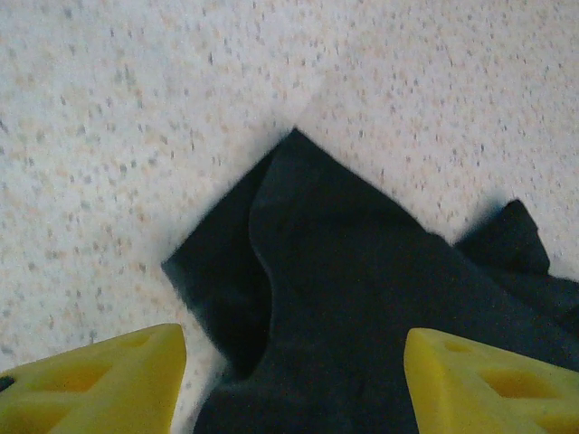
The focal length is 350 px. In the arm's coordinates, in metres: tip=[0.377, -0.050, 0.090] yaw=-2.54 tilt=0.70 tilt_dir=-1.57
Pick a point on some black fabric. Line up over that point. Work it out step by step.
Black fabric: at (306, 275)
Where the gripper would land: (229, 306)
Error right in the image ≈ 0.032 m
Error up in the image ≈ 0.013 m
Image right, in the arm's axes = (cos(yaw), sin(yaw)) = (cos(-2.54), sin(-2.54)) = (-0.824, -0.566)
Image up, in the arm's axes = (-sin(yaw), cos(yaw)) = (0.566, -0.824)
Move = error right × image right + error up × image up = 0.032 × (-0.824, -0.566) + 0.013 × (0.566, -0.824) = (-0.019, -0.029) m
New position = tip + move = (0.377, -0.050) + (-0.019, -0.029) = (0.358, -0.079) m
Distance to move = √((-0.019)² + (-0.029)²) = 0.035 m
Lined up to begin with (within 0.02 m)? 0.035 ≥ 0.02, so no
